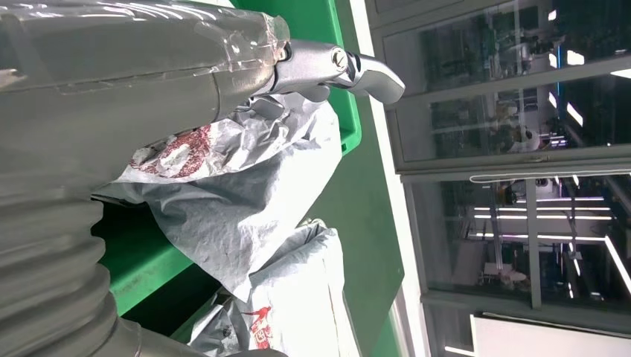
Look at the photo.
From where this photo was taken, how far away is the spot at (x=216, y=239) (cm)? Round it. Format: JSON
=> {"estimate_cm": 16}
